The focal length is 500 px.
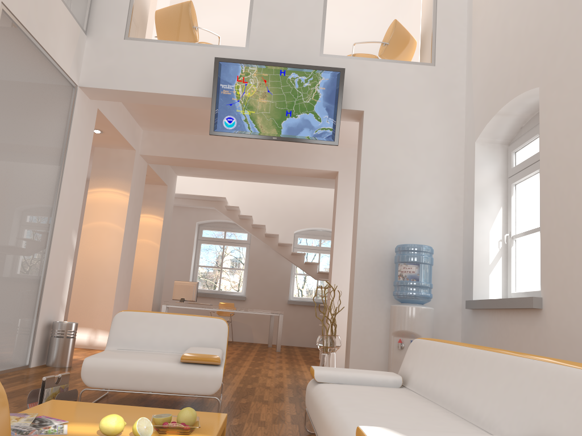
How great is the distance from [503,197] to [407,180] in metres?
0.97

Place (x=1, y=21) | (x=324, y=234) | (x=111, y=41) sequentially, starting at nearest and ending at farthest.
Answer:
1. (x=1, y=21)
2. (x=111, y=41)
3. (x=324, y=234)

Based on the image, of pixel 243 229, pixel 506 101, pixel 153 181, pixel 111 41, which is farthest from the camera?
pixel 243 229

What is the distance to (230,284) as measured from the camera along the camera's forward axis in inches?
535

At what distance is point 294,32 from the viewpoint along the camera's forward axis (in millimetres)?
5704

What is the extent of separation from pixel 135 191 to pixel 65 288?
8.42ft

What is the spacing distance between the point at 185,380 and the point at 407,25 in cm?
457

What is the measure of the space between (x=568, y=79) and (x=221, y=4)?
151 inches

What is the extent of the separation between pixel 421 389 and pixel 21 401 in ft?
8.79

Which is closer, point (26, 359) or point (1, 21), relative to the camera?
point (1, 21)

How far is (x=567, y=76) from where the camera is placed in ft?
11.5

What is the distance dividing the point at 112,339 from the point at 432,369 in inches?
95.4

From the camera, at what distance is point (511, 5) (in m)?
4.57

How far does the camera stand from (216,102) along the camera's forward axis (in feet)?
17.6

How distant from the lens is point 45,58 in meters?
4.81

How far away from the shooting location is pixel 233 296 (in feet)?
37.3

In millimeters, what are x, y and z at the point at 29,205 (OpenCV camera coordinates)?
(-2460, -120, 4747)

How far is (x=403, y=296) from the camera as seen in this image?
4804mm

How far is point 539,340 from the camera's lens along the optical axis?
3.59 meters

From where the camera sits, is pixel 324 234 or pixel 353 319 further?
pixel 324 234

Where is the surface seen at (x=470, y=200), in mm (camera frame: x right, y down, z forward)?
(1848, -184, 5194)

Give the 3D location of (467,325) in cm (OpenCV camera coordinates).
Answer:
(175, 107, 498)

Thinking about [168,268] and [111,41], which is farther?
[168,268]
